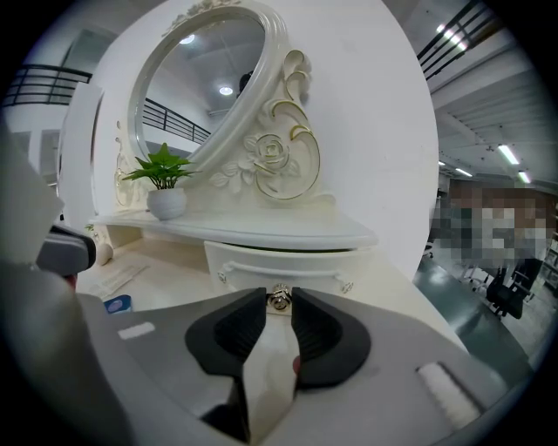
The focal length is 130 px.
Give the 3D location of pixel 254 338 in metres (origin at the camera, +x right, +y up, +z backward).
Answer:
(-0.019, -0.089, -0.081)

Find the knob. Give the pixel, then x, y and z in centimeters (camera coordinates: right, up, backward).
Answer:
(278,300), at (0.0, -7.2, -11.2)

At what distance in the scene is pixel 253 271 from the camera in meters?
0.119

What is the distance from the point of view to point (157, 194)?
13.9cm

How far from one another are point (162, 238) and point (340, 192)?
45.7 cm

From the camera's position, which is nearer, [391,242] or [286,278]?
[286,278]

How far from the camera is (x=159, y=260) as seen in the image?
0.209 metres

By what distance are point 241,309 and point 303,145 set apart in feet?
0.777

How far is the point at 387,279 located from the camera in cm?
18.3

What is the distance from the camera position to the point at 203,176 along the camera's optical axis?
9.44 inches

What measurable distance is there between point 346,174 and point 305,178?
8.2 cm

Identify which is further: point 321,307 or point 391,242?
point 391,242

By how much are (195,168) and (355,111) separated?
334mm

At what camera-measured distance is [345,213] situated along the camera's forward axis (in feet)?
0.791

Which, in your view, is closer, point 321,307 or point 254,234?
point 321,307

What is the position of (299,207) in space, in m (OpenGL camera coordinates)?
(0.038, 0.027, -0.237)

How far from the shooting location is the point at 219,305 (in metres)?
0.071

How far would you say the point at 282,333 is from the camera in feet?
0.376

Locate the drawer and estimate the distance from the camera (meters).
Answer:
(253, 261), 0.119 meters
